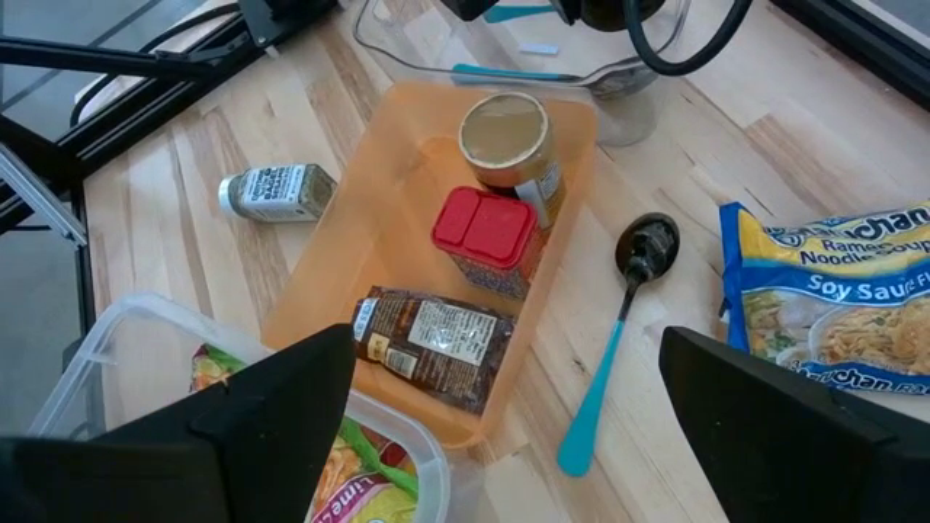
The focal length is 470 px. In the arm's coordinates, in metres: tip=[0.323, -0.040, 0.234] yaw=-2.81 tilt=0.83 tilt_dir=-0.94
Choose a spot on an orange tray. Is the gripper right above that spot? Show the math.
Orange tray: pixel (364, 249)
Going straight down, the gripper lands at: (589, 428)
Error right in the image ≈ -0.182 m
Error up in the image ≈ 0.157 m
Image right, in the arm's axes = (cos(yaw), sin(yaw)) = (cos(-2.81), sin(-2.81)) = (-0.946, -0.326)
Image up, in the arm's axes = (-sin(yaw), cos(yaw)) = (0.326, -0.946)
Move = error right × image right + error up × image up = -0.182 × (-0.946, -0.326) + 0.157 × (0.326, -0.946) = (0.223, -0.089) m
Target = tip + move = (0.323, -0.040) + (0.223, -0.089) = (0.546, -0.129) m
Length of the move = √(0.223² + (-0.089)²) = 0.240 m
Lined up (within 0.02 m)? 0.240 ≥ 0.02, so no
